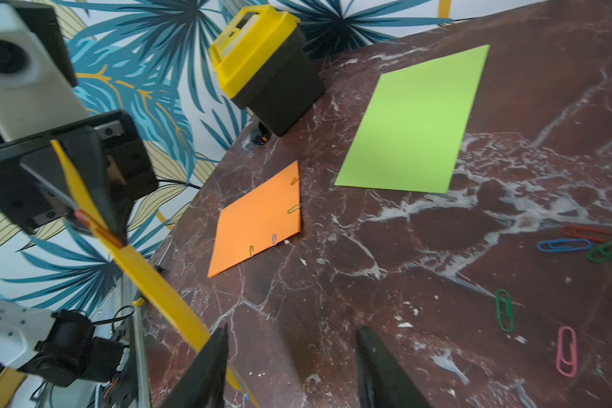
Is `depth(the orange document near column 260, row 220) - depth(the reddish paperclip near column 579, row 233)` positive or negative?
positive
Suppose the picture is rotated 180 degrees. Which side of the gripper would the pink paperclip near column 572, row 363 then be on, left or right?
left
If the lime green document near column 408, row 138 stays put and the reddish paperclip near column 579, row 233 is nudged sideways toward it, is the reddish paperclip near column 579, row 233 nudged left or right?
left
If you pan a magnifier downward starting at the photo's top edge, which of the orange document near column 260, row 220 or the green paperclip near column 498, row 299 does it pass over first?
the orange document
Reading across the image the way English is read, which one comes earlier, the pink paperclip near column 572, row 363 or the lime green document near column 408, row 138?
the lime green document
Suppose a laser rangefinder on the camera measures both. Which reflection returns later, the green paperclip near column 498, row 299 or the lime green document near column 408, row 138?
the lime green document
